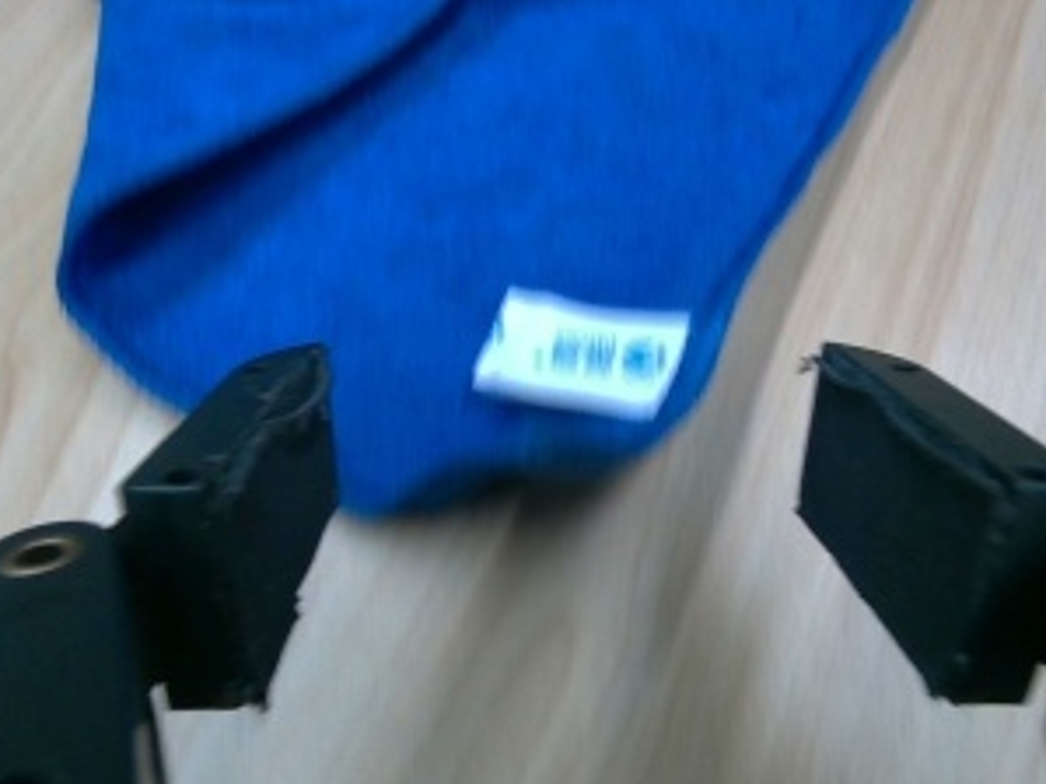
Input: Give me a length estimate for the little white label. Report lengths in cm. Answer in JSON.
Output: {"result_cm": 3.6}
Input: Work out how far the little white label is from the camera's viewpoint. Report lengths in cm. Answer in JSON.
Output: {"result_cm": 14.6}
